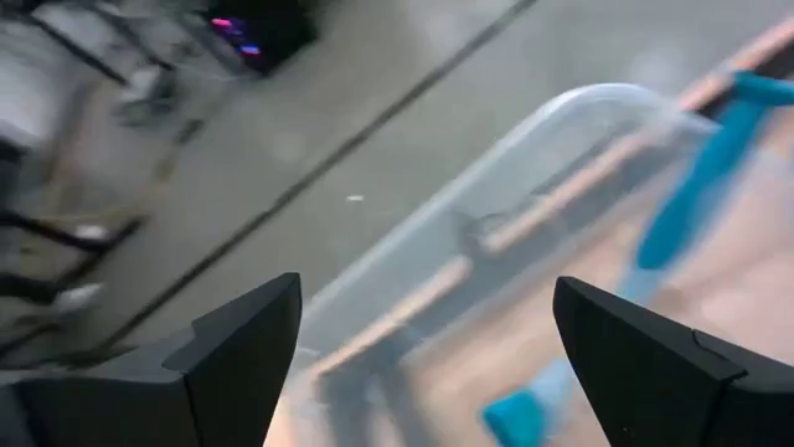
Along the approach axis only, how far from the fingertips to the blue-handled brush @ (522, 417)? The blue-handled brush @ (522, 417): 102 millimeters.
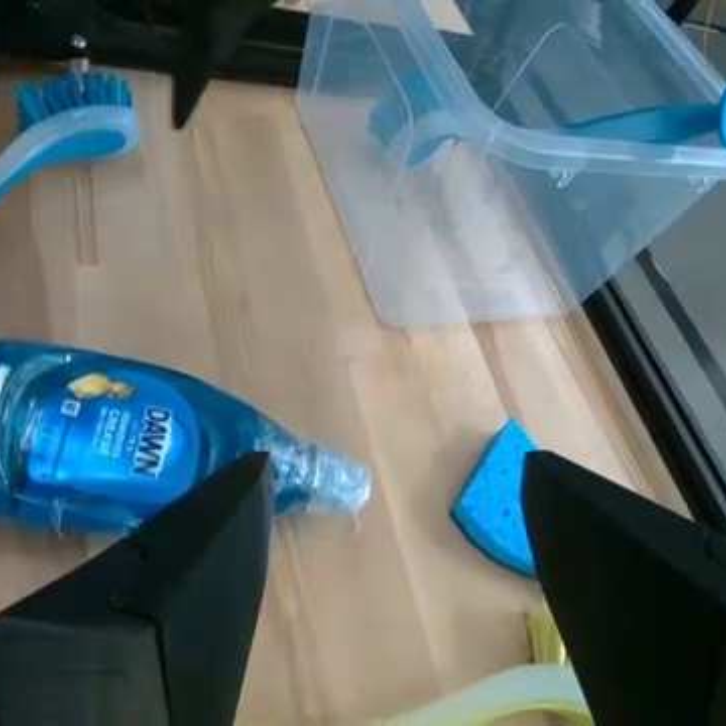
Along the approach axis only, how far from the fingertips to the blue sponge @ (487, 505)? The blue sponge @ (487, 505): 176 millimeters.
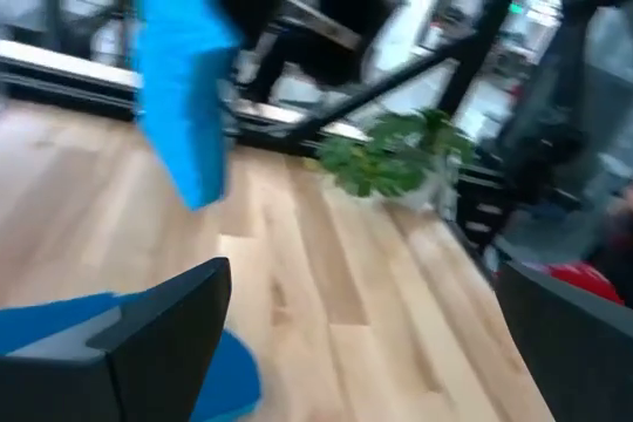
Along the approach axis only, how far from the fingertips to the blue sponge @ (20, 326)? The blue sponge @ (20, 326): 89 millimeters.
